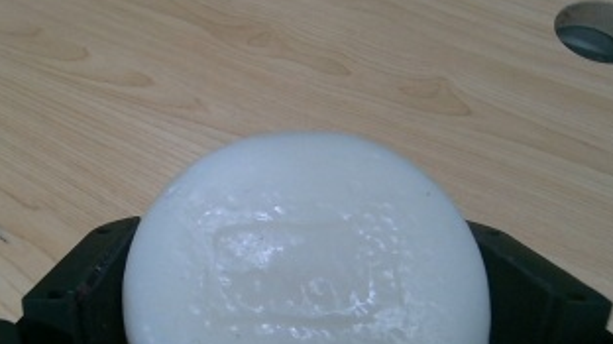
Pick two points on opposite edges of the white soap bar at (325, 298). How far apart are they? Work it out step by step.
True size ~ 6.2 cm
Opposite edges: (124, 298), (486, 298)
Size in the image = 486 - 124 = 362 px
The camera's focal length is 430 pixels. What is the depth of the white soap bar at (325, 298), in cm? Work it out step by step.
Distance from the camera = focal length * true size / size in the image = 430 * 6.2 / 362 = 7.4 cm
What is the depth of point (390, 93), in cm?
23.2
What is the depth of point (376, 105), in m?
0.229
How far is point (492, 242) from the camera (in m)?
0.084
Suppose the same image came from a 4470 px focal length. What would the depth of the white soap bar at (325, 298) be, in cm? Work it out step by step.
Distance from the camera = focal length * true size / size in the image = 4470 * 6.2 / 362 = 76.6 cm
